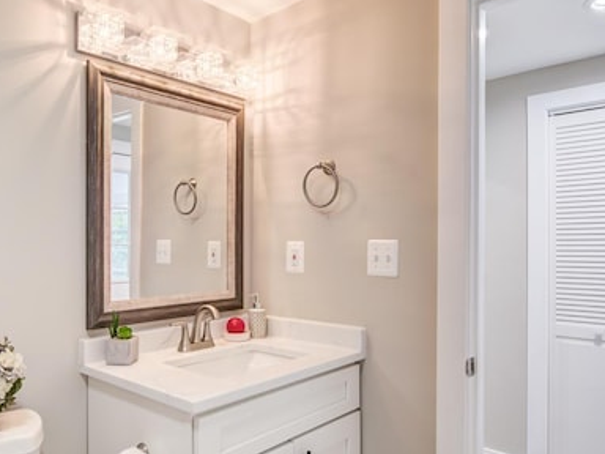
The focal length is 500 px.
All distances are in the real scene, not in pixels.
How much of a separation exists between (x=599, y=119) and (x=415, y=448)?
2.04 m

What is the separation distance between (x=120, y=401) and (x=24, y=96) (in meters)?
0.97

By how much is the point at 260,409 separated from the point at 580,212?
7.26 ft

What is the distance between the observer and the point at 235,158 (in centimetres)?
214

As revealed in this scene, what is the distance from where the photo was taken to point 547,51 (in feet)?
8.93

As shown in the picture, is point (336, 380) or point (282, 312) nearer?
point (336, 380)

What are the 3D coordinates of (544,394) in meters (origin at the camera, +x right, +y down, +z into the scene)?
(1.30, 0.92, 2.88)

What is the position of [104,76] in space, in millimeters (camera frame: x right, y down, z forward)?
(-670, -506, 1648)

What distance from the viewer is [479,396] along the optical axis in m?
1.67

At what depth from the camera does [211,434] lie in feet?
4.20

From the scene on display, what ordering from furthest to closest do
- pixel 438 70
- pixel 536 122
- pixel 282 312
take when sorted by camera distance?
pixel 536 122, pixel 282 312, pixel 438 70

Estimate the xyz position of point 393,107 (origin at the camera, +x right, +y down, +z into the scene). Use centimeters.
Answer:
(31, -42, 185)

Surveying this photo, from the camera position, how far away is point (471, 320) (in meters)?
1.65

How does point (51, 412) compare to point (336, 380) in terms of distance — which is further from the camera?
point (336, 380)

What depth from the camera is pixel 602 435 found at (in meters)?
2.72

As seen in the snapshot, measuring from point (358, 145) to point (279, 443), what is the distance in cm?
109

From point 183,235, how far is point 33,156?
635 mm

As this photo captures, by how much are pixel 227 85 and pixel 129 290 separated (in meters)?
0.93

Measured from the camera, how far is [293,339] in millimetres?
2046

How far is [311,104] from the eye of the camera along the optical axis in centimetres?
206

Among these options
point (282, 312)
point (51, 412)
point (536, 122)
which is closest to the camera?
point (51, 412)

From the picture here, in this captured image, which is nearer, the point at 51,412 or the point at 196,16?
the point at 51,412

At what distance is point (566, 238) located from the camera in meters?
2.90
